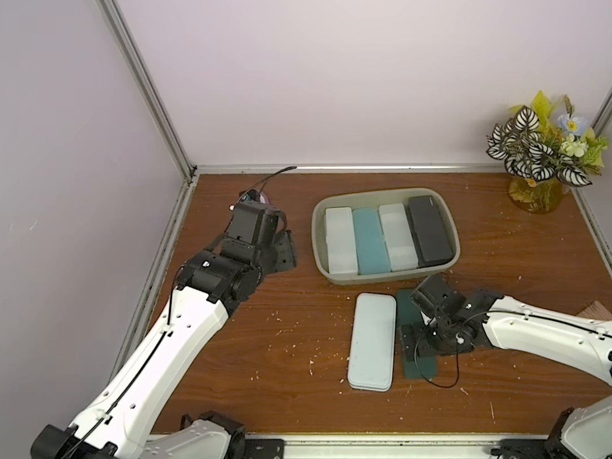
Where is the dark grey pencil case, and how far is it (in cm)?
(432, 242), 101.0 cm
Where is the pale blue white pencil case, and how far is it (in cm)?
(374, 320), 90.3 cm
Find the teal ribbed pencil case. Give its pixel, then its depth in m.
(371, 249), 1.035 m
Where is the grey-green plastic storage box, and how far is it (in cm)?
(397, 232), 105.6 cm
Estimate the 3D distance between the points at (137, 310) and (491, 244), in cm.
91.2
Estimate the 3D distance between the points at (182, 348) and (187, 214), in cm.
75.8
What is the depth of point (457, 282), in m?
0.988
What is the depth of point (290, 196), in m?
1.163
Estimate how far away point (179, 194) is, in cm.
125.5
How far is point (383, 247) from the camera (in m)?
1.039
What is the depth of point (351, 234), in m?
1.021
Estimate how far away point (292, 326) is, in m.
0.923
